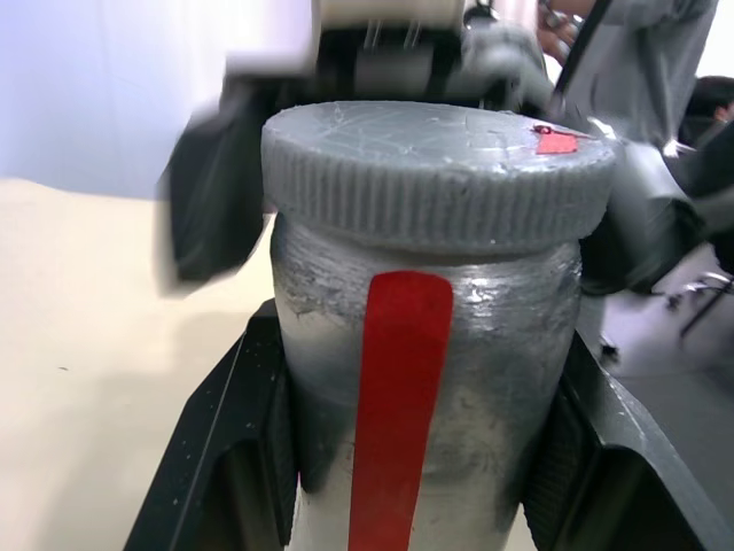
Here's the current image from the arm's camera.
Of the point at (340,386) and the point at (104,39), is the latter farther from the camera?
Yes.
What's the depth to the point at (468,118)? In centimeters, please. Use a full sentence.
The point at (468,118) has a depth from the camera of 7.3 cm.
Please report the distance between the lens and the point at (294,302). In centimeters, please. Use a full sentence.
As far as I can tell, the point at (294,302) is 6.1 cm from the camera.
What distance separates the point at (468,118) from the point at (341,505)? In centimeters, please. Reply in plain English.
Straight-line distance, the point at (468,118) to the point at (341,505): 6.4 cm.
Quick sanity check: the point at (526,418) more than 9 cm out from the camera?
No.
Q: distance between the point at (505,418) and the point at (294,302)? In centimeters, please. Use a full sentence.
The point at (505,418) and the point at (294,302) are 3.2 cm apart.
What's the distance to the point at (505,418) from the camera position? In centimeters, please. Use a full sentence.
Seen from the camera, the point at (505,418) lies at a depth of 6.1 cm.
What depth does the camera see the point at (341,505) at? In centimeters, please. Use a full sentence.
The depth of the point at (341,505) is 6.8 cm.
